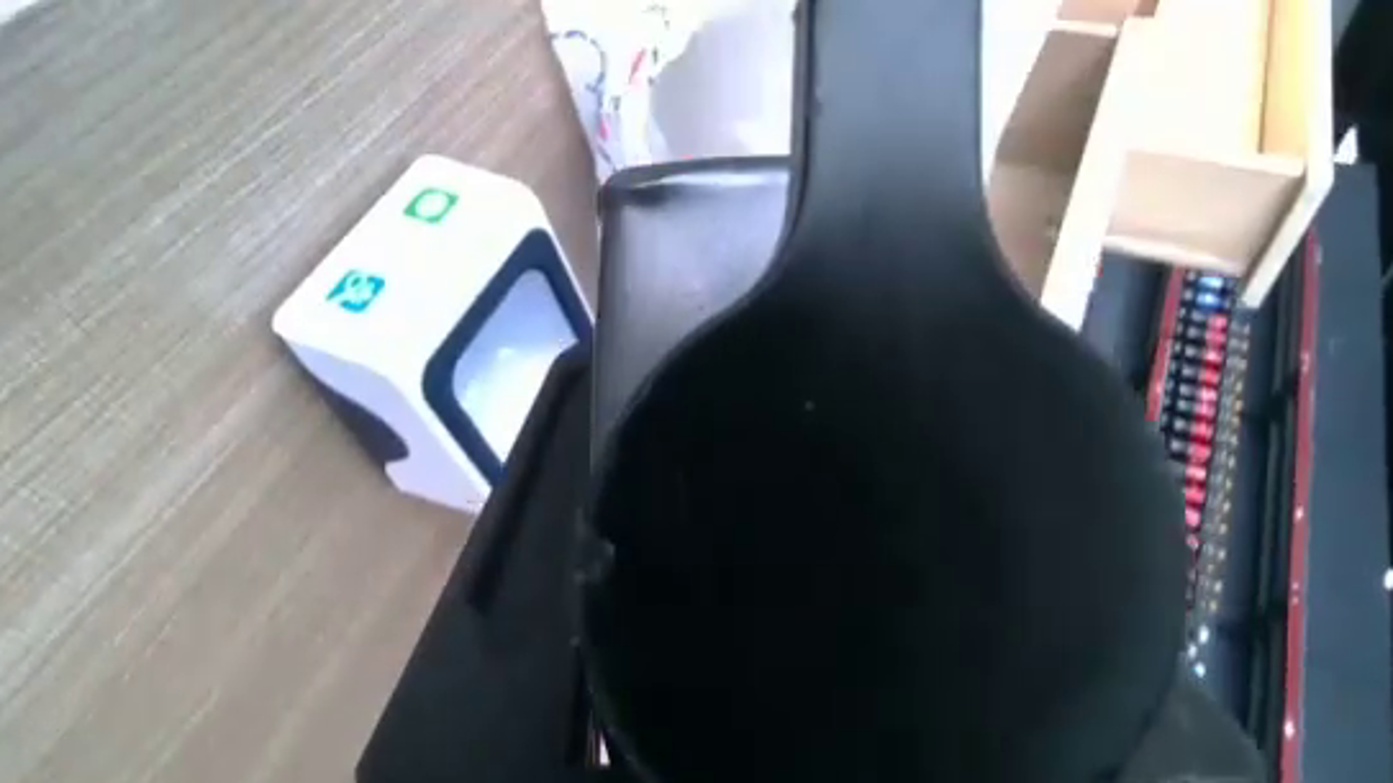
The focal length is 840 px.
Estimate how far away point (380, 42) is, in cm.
30.1
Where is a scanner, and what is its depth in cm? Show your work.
Pixel: (455, 322)
Edges: (371, 414), (547, 224)
Apparent size = √((547 − 371)² + (414 − 224)²) = 259 px
Physical size ≈ 9.7 cm
Distance from the camera = focal length × physical size / apparent size = 840 × 9.7 / 259 = 31.5 cm
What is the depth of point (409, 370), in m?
0.281
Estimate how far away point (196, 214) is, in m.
0.257
